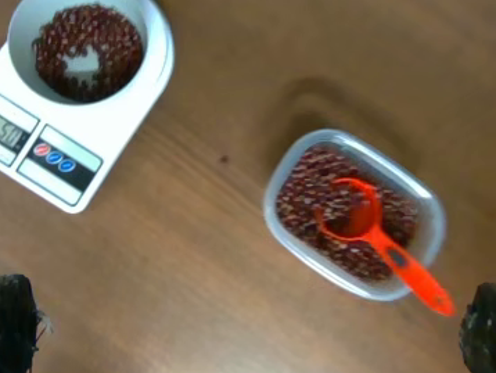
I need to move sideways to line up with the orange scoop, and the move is 9.9 cm to the right.
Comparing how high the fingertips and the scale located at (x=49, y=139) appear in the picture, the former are lower.
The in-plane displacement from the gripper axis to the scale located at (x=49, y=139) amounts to 20.5 cm to the left and 11.2 cm down.
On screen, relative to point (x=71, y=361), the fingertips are higher.
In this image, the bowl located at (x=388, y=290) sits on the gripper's right.
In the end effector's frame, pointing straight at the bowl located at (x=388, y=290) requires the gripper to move down.
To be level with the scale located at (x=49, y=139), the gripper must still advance 32.4 cm.
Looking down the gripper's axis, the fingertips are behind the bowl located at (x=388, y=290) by 23.7 cm.
